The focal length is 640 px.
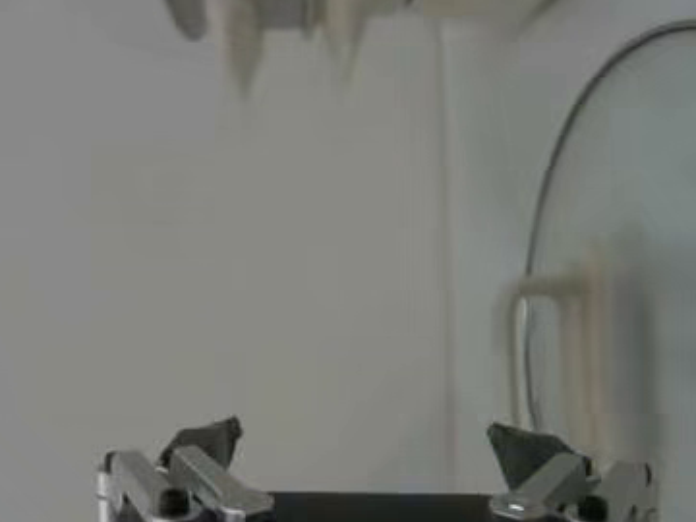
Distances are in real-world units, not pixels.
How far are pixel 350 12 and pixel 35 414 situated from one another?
555mm

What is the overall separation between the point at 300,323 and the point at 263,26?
0.390 m

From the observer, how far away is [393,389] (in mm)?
678

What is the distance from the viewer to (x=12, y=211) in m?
0.661

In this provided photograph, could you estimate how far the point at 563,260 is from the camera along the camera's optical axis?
0.374 meters

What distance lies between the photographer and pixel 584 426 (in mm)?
353

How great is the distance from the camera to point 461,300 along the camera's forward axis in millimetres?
613

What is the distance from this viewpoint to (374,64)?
67.4 cm

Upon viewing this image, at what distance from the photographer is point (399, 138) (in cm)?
67.6

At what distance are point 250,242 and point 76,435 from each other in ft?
0.907

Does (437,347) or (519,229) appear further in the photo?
(437,347)

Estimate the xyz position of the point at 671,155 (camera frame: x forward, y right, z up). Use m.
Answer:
(0.268, 0.136, 0.044)

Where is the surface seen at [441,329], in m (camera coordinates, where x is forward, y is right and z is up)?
(0.675, 0.099, -0.073)

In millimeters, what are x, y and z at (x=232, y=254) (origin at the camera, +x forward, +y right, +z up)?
(671, -121, 7)

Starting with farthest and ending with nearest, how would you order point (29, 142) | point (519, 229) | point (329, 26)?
1. point (29, 142)
2. point (519, 229)
3. point (329, 26)

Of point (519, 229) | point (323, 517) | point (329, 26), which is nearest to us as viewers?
point (323, 517)

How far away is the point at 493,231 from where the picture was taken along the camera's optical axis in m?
0.503

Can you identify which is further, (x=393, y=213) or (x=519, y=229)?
(x=393, y=213)

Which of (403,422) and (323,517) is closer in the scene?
(323,517)

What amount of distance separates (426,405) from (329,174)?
0.265 metres

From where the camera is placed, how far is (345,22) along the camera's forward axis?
32.6 centimetres

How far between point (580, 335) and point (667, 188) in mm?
109

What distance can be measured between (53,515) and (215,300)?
28.8 centimetres
